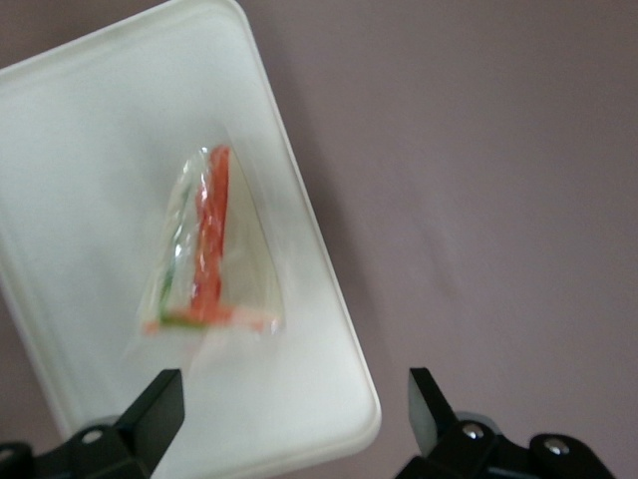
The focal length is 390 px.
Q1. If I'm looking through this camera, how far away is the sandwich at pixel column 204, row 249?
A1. 26.0 centimetres.

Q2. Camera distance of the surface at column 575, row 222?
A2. 30.0 centimetres.

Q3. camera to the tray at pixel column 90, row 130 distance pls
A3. 31.2 centimetres.

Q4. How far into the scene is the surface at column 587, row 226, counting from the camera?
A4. 30.0 centimetres.

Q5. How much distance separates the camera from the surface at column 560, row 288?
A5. 30.5 centimetres.

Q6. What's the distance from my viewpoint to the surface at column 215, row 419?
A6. 32.9 centimetres.

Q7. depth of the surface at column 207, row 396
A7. 32.8 centimetres.

